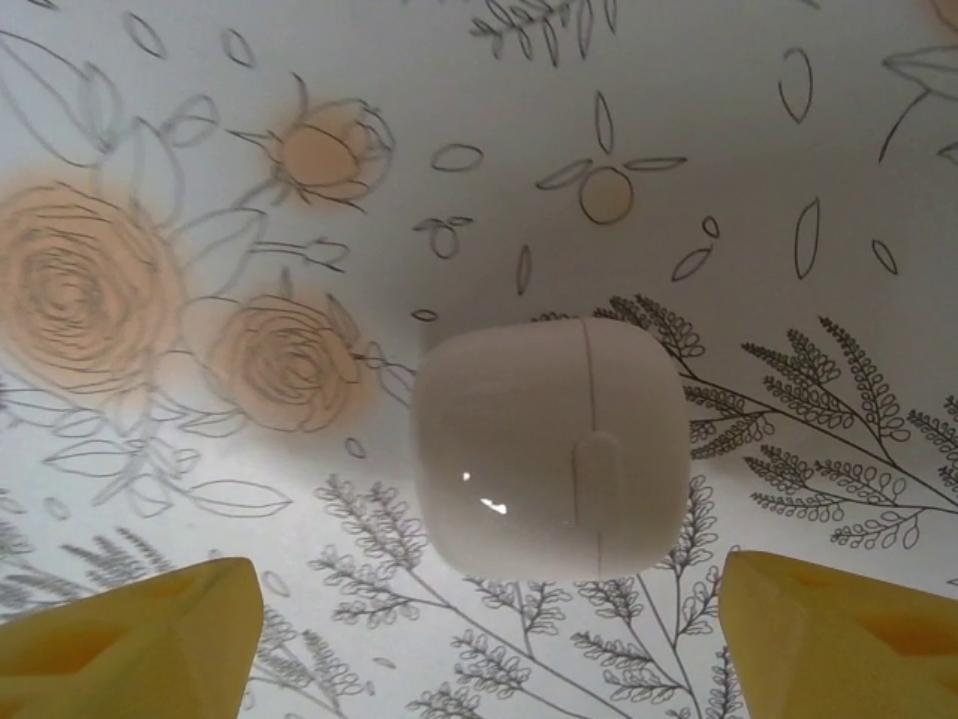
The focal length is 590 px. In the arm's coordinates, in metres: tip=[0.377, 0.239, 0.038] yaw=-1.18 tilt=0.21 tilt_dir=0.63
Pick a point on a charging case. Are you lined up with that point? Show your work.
Charging case: at (551, 447)
Spot straight below the gripper: (491, 568)
Gap right in the image ≈ 0.009 m
Gap up in the image ≈ 0.022 m
Image right, in the arm's axes = (cos(yaw), sin(yaw)) = (cos(-1.18), sin(-1.18)) = (0.381, -0.925)
Image up, in the arm's axes = (-sin(yaw), cos(yaw)) = (0.925, 0.381)
Move = gap right · image right + gap up · image up = 0.009 · (0.381, -0.925) + 0.022 · (0.925, 0.381) = (0.024, 0.000) m
Goal = tip + move = (0.377, 0.239) + (0.024, 0.000) = (0.401, 0.239) m
Distance to move = √(0.024² + 0.000²) = 0.024 m
Lined up (within 0.02 m)? 0.024 ≥ 0.02, so no
